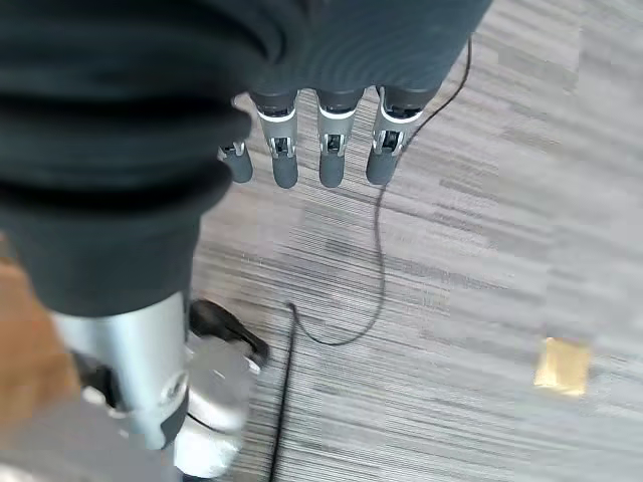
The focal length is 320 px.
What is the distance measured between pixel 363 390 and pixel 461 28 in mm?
639

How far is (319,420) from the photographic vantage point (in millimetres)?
607

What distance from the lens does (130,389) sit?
69mm

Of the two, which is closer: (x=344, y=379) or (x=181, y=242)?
(x=181, y=242)

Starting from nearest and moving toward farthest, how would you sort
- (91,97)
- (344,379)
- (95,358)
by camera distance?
(91,97), (95,358), (344,379)

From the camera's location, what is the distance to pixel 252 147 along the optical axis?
60.1 cm

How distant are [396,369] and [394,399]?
0.195 ft

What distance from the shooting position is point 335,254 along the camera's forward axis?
621 millimetres

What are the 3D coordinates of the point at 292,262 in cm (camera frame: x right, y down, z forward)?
(-2.5, 1.2, 60.9)

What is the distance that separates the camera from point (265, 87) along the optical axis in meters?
0.08

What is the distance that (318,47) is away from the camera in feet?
0.22

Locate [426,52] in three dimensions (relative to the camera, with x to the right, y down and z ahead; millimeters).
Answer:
(29, -49, 77)

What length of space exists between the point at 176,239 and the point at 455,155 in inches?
27.99

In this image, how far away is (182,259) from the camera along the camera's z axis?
0.07 m

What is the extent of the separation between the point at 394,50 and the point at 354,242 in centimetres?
55.9

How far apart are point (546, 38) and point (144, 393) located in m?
0.96

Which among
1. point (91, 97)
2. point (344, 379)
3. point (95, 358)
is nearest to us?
point (91, 97)

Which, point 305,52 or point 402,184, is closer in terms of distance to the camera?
point 305,52

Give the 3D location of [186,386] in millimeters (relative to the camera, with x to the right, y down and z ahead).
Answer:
(-33, 36, 87)

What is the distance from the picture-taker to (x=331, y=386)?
2.011 feet

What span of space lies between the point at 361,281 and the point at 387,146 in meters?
0.50

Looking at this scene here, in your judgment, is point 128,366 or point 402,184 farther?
point 402,184

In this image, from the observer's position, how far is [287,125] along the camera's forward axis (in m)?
0.14
